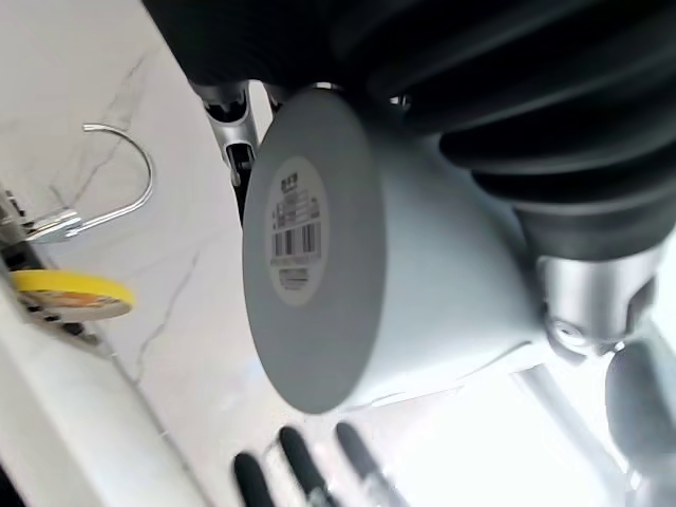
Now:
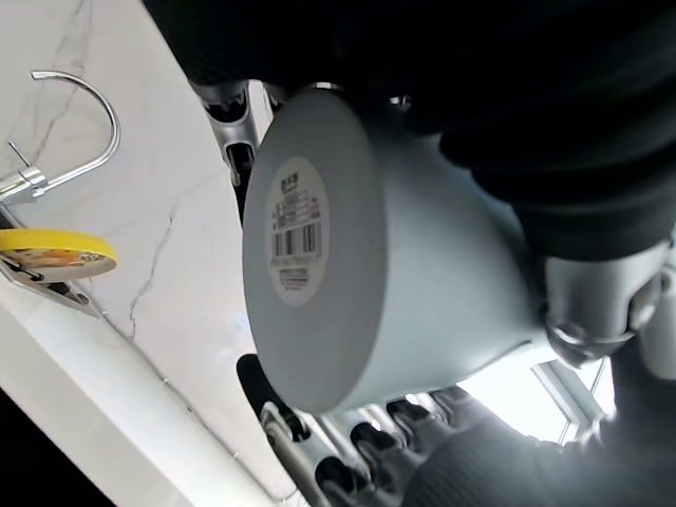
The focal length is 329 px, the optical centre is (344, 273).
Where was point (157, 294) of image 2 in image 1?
[169, 338]
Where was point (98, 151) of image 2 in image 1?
[134, 197]
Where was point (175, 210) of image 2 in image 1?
[198, 256]
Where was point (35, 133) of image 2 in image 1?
[77, 178]
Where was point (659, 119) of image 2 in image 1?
on the gripper
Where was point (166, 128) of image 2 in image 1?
[199, 180]
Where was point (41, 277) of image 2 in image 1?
[57, 317]
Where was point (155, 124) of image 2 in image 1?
[190, 175]
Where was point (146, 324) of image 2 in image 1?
[153, 369]
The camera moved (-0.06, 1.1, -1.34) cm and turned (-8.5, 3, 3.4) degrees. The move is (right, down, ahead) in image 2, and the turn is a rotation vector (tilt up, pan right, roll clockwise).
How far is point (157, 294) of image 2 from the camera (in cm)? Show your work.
In image 1: (169, 338)
Lens distortion: small
Without the rotation = (169, 338) rotated by (8.5, -3, -3.4) degrees = (153, 300)
Shift in y = 300 - 294 = 6 px, too small to triangulate
Depth by eye ≈ 66.6 cm
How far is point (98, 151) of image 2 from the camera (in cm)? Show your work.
In image 1: (134, 197)
Lens distortion: small
Without the rotation = (134, 197) rotated by (8.5, -3, -3.4) degrees = (92, 154)
Shift in x = 92 - 98 = -6 px, too small to triangulate
Depth by eye ≈ 61.9 cm
